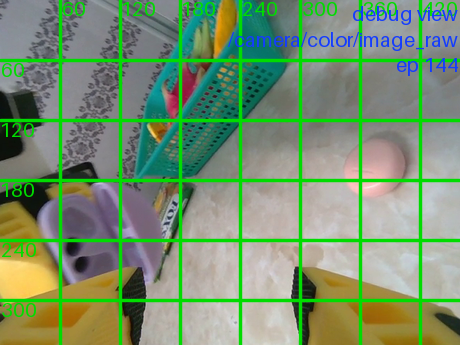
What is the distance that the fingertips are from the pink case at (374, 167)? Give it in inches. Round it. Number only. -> 8
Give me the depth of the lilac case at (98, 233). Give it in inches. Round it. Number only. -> 5
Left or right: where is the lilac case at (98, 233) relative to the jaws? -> left
